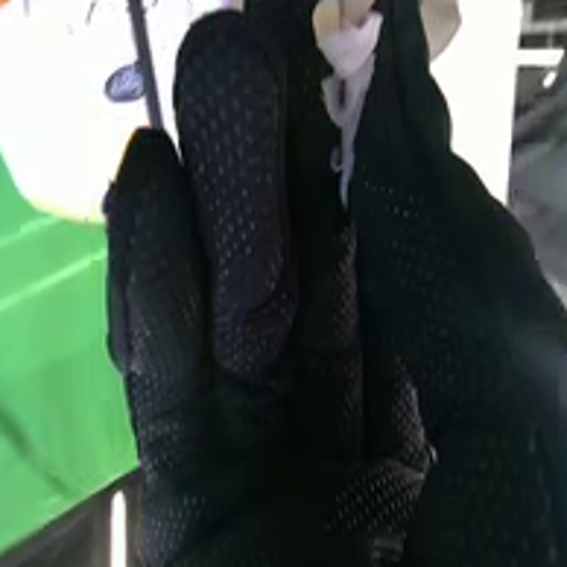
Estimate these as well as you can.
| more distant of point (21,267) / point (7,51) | point (21,267) |
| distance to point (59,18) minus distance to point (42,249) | -2.0ft |
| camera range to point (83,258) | 4.2ft |
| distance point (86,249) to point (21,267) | 0.7ft |
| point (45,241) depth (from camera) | 4.0ft |
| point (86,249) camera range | 4.2ft |
